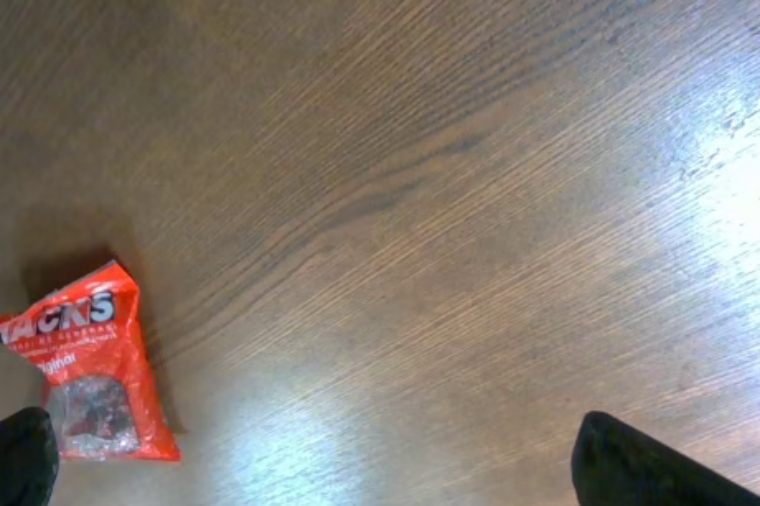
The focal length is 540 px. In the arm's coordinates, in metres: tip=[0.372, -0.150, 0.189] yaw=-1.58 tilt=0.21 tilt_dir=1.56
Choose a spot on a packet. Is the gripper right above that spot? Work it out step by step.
Packet: at (76, 332)
Spot straight below the gripper: (397, 152)
Offset right in the picture ≈ -0.192 m
Offset up in the picture ≈ -0.122 m
Picture right, in the arm's axes = (cos(yaw), sin(yaw)) = (cos(-1.58), sin(-1.58)) = (-0.009, -1.000)
Picture up, in the arm's axes = (-sin(yaw), cos(yaw)) = (1.000, -0.009)
Move = offset right × picture right + offset up × picture up = -0.192 × (-0.009, -1.000) + (-0.122) × (1.000, -0.009) = (-0.120, 0.193) m
Target = tip + move = (0.372, -0.150) + (-0.120, 0.193) = (0.252, 0.043) m
Distance to move = √((-0.120)² + 0.193²) = 0.227 m
Lined up (within 0.02 m)? 0.227 ≥ 0.02, so no
